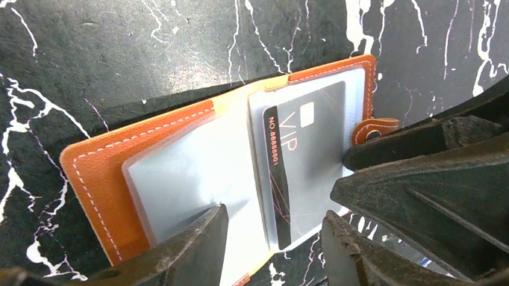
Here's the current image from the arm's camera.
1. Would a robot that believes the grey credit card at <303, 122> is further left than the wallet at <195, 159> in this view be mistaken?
Yes
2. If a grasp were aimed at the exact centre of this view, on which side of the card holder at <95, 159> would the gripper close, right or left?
Right
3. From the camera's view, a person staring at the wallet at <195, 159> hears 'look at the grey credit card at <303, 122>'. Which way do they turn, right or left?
Right
